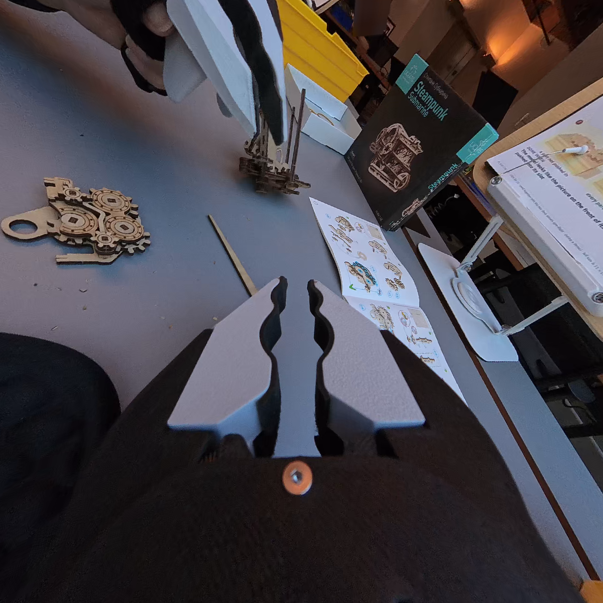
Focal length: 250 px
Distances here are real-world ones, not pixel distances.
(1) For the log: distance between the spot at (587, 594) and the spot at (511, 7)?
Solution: ~842.1 centimeters
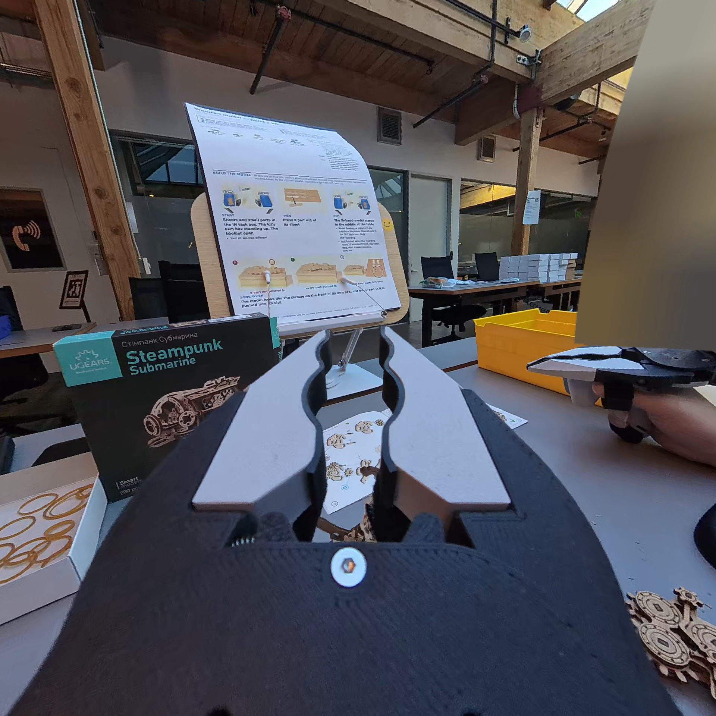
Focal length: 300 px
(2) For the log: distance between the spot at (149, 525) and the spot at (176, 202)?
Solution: ~456.0 centimeters
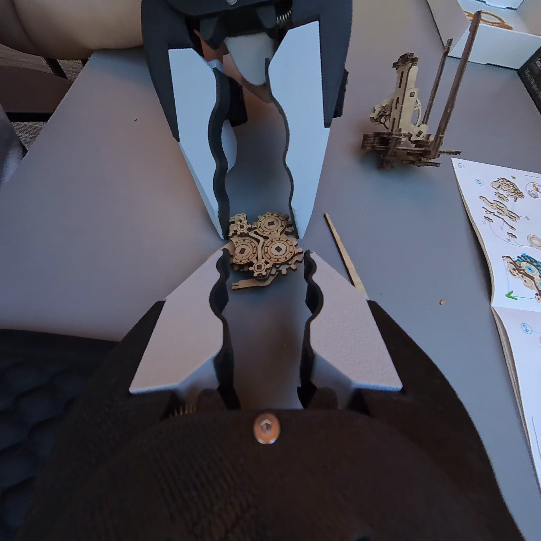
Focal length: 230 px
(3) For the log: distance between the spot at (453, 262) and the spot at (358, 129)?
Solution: ~15.5 centimeters
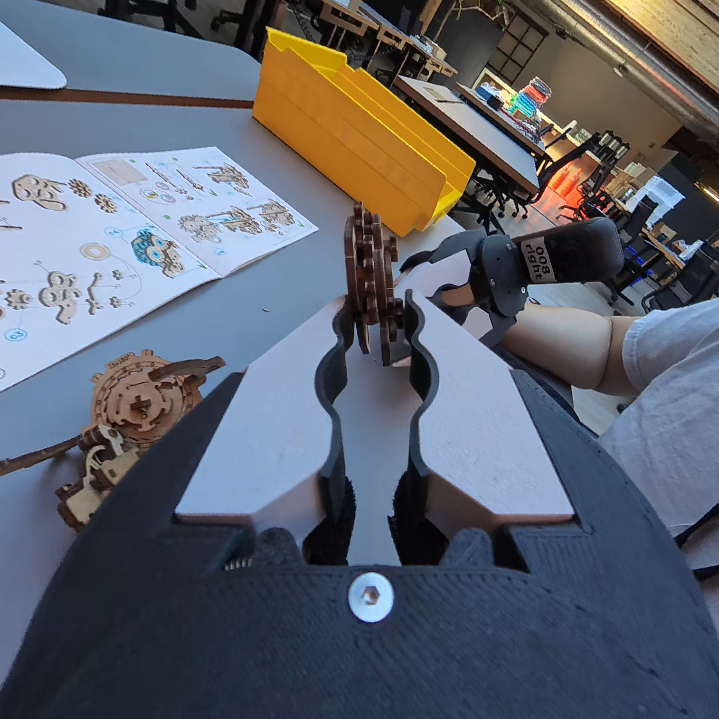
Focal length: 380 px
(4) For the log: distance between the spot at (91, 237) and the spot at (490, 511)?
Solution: ~28.6 centimeters
